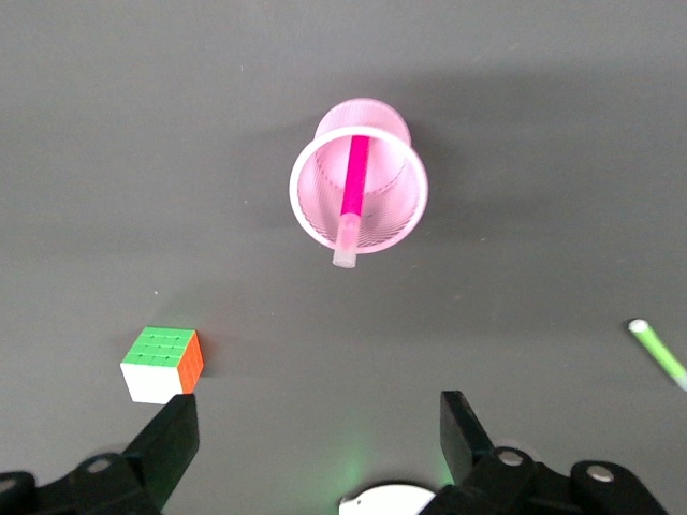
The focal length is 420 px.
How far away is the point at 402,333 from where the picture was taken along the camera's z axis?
1.519 feet

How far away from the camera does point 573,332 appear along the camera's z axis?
0.45m

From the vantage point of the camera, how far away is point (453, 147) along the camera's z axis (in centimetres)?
34.9

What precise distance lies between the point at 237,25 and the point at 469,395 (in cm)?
46.1

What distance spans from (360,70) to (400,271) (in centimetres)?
19.2

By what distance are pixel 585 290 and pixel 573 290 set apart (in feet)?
0.04

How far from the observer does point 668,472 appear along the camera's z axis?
1.884 feet

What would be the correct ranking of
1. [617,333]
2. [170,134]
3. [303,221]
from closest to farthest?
[303,221], [170,134], [617,333]

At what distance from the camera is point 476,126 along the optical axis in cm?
33.9

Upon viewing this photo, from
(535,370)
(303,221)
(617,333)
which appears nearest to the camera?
(303,221)

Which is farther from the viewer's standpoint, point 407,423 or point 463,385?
point 407,423

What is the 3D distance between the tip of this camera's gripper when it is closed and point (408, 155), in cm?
16.3

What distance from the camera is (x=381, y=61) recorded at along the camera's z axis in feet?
1.04

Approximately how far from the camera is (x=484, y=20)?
298 mm

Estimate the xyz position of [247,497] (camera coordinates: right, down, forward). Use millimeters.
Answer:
(-163, 386, 677)

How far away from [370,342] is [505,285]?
0.16 m

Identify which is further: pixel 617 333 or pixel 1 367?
pixel 1 367

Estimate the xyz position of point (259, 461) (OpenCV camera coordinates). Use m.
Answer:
(-0.131, 0.298, 0.617)

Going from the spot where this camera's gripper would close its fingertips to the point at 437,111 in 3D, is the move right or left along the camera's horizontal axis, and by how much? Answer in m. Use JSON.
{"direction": "right", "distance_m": 0.083}

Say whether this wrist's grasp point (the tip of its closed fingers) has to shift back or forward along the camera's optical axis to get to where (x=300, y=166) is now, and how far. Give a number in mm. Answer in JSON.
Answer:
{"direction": "forward", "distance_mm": 101}

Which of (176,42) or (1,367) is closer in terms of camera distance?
(176,42)

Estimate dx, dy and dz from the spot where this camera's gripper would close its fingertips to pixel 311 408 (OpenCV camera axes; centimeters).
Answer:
(-3.5, 12.9, 37.8)

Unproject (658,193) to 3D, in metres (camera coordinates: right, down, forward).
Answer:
(0.273, -0.060, 0.362)

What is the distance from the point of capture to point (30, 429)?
0.60 metres

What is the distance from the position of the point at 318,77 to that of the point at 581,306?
344 millimetres

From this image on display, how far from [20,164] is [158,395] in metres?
0.26

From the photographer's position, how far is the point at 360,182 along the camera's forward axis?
0.983ft
